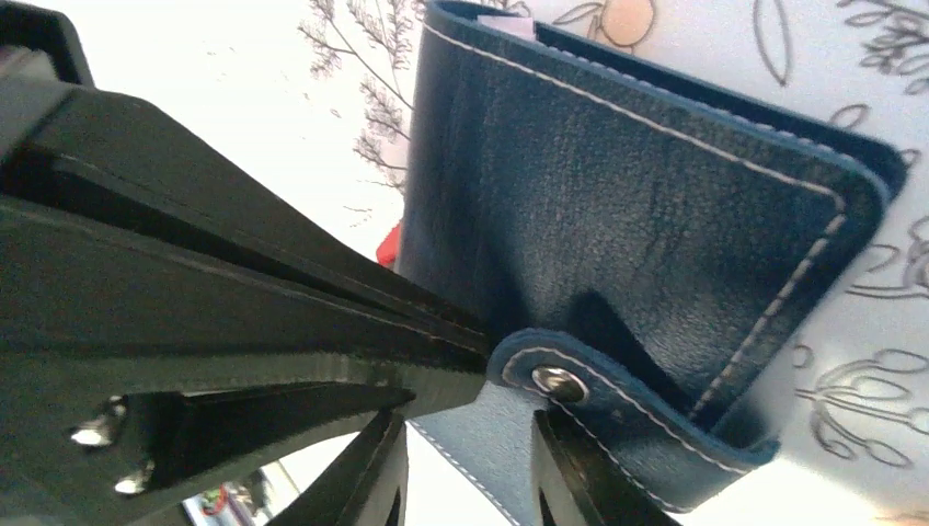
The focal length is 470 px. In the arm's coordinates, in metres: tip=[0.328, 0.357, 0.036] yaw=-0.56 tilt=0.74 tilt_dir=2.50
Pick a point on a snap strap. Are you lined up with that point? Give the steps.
Snap strap: pixel (559, 381)
Going straight down, the gripper lands at: (504, 413)
Error right in the picture ≈ 0.015 m
Error up in the picture ≈ 0.018 m
Picture right, in the arm's axes = (cos(yaw), sin(yaw)) = (cos(-0.56), sin(-0.56)) = (0.847, -0.531)
Picture up, in the arm's axes = (-sin(yaw), cos(yaw)) = (0.531, 0.847)
Move = error right × picture right + error up × picture up = 0.015 × (0.847, -0.531) + 0.018 × (0.531, 0.847) = (0.022, 0.007) m
Goal = tip + move = (0.328, 0.357) + (0.022, 0.007) = (0.350, 0.364) m
Length of the move = √(0.022² + 0.007²) = 0.023 m
Lined up (within 0.02 m)? 0.023 ≥ 0.02, so no
